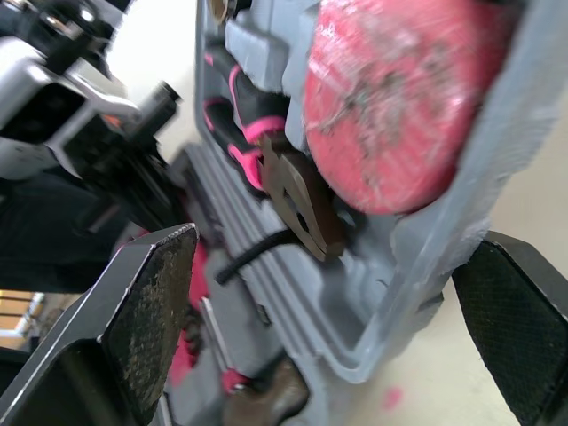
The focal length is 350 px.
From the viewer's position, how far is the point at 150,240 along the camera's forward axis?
0.251 ft

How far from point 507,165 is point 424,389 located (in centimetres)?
8.0

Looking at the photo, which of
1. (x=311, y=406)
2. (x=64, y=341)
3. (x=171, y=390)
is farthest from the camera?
(x=171, y=390)

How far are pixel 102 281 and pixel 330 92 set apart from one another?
64mm

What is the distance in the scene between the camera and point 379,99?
0.234ft

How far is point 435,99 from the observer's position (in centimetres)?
6.1

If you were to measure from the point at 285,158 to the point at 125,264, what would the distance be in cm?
7.1

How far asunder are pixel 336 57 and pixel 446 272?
0.056m

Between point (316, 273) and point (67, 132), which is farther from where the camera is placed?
point (67, 132)

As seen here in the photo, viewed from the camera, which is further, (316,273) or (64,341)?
(316,273)

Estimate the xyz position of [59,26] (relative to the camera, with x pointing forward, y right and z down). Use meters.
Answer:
(0.191, -0.124, -0.103)

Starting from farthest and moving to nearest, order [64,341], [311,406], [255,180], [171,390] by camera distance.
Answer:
[171,390] > [255,180] > [311,406] > [64,341]

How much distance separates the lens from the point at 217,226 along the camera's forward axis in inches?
7.76

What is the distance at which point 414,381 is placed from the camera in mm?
112

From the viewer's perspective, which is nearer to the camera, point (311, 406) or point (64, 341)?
point (64, 341)

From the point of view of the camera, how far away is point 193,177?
231 mm

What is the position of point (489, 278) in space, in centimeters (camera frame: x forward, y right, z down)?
(7.2, 4.3, 1.4)

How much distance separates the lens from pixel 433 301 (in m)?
0.089

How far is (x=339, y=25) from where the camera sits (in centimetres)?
7.7

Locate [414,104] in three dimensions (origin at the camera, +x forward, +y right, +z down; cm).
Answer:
(6.5, 2.5, -2.0)

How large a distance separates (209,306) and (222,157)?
8.5cm

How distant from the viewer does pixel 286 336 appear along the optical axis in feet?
0.447

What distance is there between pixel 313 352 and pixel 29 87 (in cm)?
18.8
